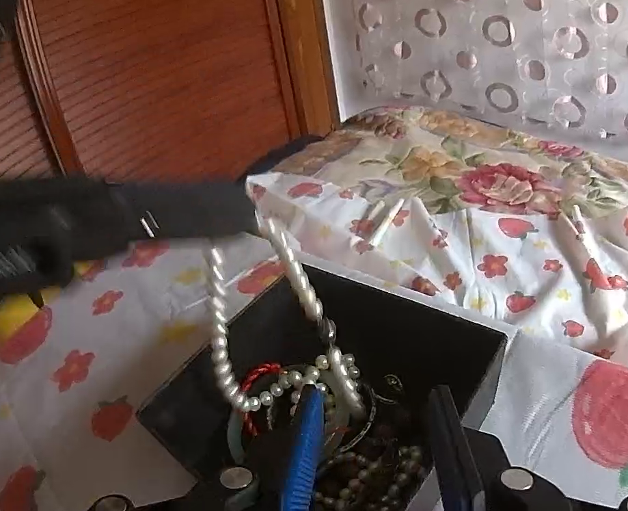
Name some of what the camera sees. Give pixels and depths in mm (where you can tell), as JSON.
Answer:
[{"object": "pearl necklace", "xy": [303, 284]}, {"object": "black open box", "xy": [419, 332], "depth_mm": 200}]

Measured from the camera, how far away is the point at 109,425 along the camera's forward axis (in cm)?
24.7

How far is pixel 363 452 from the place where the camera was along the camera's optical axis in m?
0.186

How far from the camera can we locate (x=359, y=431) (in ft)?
0.642

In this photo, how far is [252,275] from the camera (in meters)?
0.347

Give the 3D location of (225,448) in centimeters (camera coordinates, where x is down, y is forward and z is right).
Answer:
(10.6, 21.6, -5.3)

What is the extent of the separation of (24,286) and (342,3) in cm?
224.7

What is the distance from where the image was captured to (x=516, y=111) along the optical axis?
5.560 feet

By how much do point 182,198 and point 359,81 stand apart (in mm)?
2202

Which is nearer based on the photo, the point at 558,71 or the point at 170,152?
the point at 170,152

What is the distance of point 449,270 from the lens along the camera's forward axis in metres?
0.694

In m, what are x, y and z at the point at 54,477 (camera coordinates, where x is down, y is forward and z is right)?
(0.142, 0.217, -0.184)

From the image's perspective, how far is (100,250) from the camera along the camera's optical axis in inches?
4.06

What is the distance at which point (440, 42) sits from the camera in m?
1.733

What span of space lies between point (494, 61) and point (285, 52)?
3.354ft

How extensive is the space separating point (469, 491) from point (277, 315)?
0.582ft

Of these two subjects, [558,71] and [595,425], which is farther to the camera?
[558,71]

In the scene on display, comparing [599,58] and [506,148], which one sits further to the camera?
[599,58]
